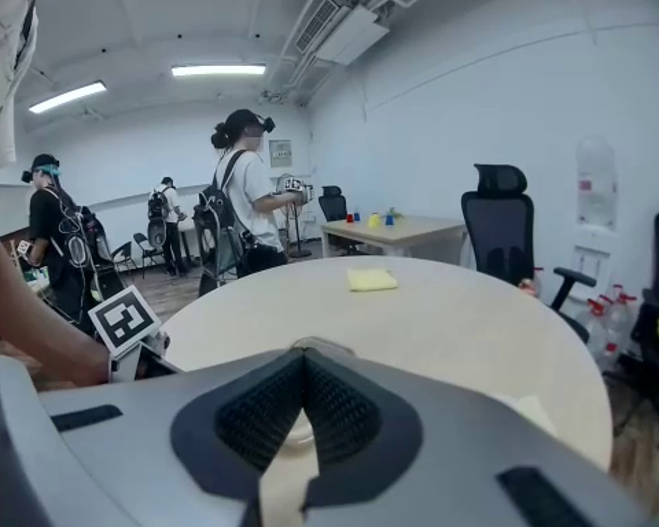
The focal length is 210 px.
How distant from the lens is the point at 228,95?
109.98 inches

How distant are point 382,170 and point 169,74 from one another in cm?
352.5

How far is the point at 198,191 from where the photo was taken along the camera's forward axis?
126.06 inches

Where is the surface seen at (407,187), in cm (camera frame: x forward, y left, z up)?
(221.5, -88.9, 84.5)

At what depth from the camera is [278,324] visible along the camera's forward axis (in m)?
0.464

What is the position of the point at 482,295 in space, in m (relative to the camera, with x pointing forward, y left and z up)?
(0.507, -0.416, -0.090)

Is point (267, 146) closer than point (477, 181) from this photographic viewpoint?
No

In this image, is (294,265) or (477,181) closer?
(294,265)

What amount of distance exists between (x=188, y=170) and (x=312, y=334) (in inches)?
156.44

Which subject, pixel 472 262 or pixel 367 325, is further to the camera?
pixel 472 262

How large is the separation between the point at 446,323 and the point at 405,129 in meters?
2.317

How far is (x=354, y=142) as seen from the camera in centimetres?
276.5

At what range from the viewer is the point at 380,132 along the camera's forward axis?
2305 mm

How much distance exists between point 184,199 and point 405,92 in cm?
380.0

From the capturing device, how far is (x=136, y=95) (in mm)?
1871

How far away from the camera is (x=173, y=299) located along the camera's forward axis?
2.046 metres

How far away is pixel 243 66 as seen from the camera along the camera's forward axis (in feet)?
5.925

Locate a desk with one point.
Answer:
(396, 231)
